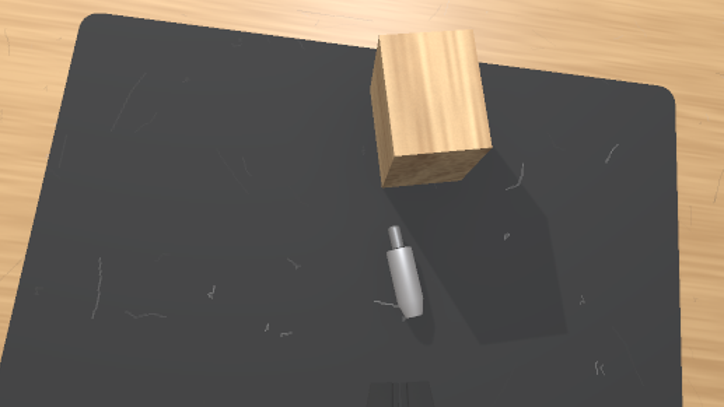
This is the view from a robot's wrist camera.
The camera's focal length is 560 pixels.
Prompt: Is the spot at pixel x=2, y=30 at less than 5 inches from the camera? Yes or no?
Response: No.

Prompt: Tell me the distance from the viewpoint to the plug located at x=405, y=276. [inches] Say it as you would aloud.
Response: Ten inches.

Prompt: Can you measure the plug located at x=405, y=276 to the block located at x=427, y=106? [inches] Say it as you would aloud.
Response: Three inches.

